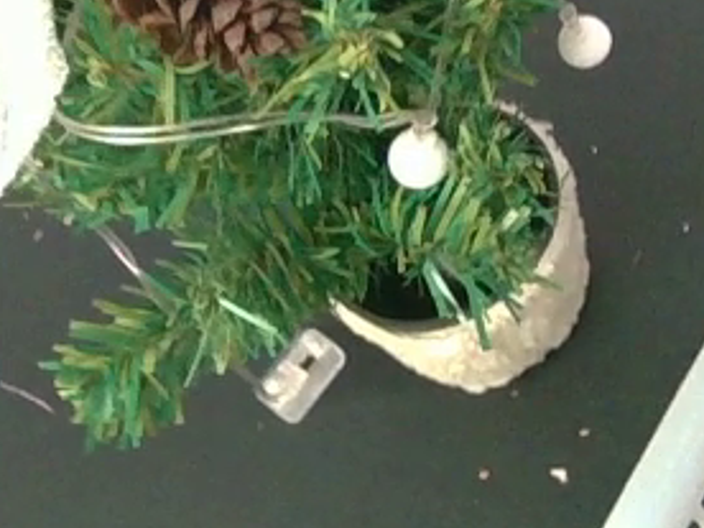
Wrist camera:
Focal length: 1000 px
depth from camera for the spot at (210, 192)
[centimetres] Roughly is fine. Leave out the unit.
25
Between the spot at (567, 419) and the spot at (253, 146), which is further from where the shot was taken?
spot at (567, 419)
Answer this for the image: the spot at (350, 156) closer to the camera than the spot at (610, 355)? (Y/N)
Y
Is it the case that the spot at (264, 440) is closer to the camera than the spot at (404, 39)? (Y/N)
N
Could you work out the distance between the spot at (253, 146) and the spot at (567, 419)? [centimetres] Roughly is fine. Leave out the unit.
20
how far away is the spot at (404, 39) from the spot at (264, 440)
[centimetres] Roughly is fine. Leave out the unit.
26
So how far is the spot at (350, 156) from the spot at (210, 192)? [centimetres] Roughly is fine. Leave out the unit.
4
